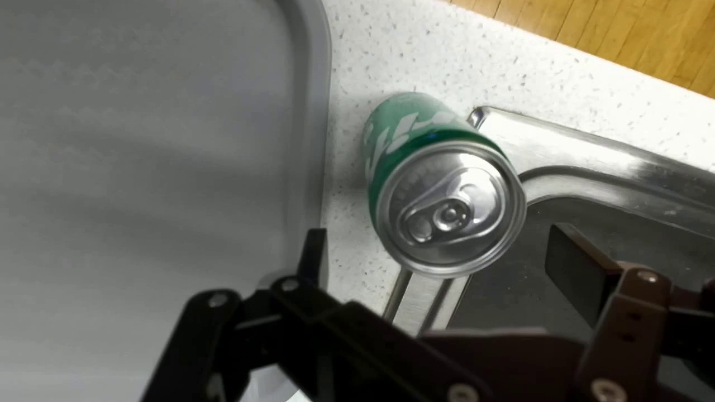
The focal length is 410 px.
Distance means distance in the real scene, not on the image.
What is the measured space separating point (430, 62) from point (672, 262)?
0.727ft

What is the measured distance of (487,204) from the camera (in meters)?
0.145

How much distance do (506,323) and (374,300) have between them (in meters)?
0.100

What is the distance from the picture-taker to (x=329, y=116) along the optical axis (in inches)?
9.17

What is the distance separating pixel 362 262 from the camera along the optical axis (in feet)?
0.883

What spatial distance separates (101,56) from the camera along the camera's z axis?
0.703 feet

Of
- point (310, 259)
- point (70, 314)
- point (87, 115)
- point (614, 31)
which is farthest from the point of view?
point (614, 31)

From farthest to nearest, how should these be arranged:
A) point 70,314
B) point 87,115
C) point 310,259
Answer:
1. point 70,314
2. point 87,115
3. point 310,259

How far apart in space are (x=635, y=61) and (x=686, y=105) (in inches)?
41.29

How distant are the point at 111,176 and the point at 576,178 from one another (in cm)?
27.9

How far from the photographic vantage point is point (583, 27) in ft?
3.434

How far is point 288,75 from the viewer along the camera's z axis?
0.221m

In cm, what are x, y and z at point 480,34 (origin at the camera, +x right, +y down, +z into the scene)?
(6.4, -8.8, 22.1)

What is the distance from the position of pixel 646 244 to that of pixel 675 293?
195mm

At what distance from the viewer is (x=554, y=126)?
0.240 metres

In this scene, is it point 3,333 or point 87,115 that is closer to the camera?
point 87,115

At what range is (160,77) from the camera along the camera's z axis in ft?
0.720

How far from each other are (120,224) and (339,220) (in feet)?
0.437

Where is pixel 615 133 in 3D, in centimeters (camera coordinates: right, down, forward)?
(15.2, -3.8, 24.4)

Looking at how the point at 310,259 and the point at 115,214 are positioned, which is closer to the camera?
the point at 310,259

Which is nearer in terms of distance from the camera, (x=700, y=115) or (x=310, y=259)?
(x=310, y=259)

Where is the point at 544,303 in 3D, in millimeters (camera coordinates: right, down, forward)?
(130, 76, 291)

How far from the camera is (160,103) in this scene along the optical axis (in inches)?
8.82
